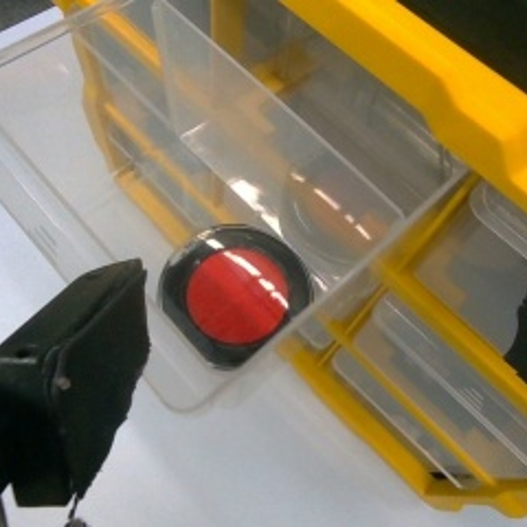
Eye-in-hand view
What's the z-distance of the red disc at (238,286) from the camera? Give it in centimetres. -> 19.0cm
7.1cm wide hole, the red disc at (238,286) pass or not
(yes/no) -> yes
